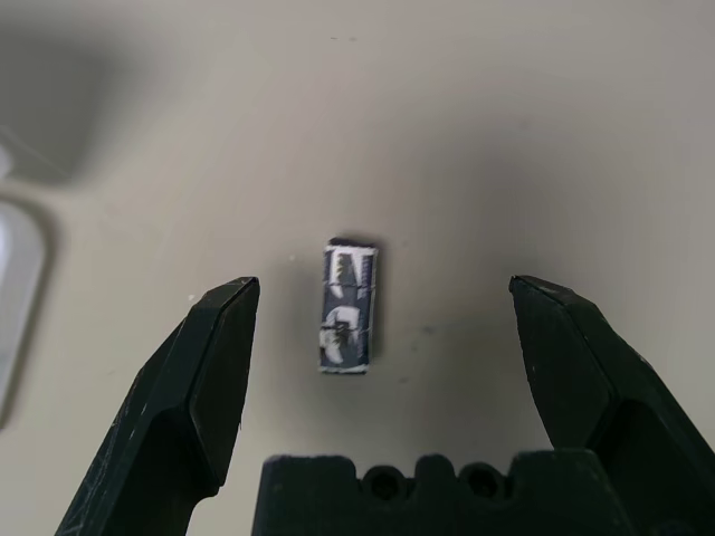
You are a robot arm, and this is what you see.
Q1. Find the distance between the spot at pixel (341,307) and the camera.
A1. roughly 12.7 cm

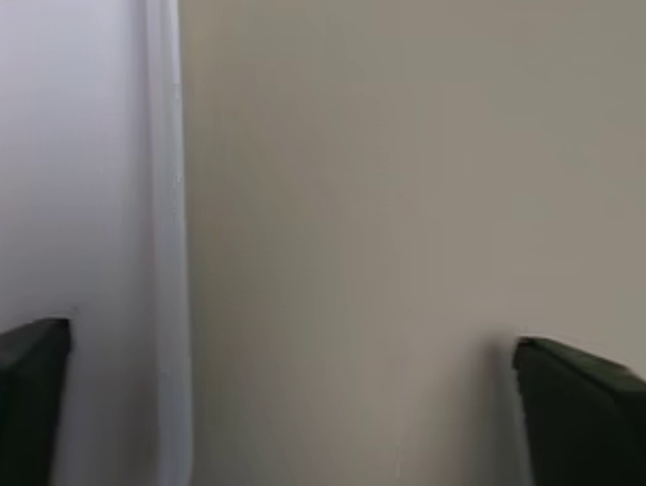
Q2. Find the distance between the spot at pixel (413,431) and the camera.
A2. roughly 12.2 cm

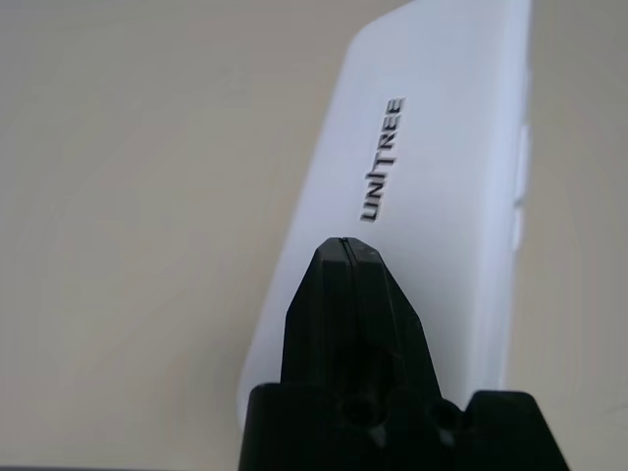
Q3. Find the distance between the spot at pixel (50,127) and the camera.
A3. roughly 26.2 cm

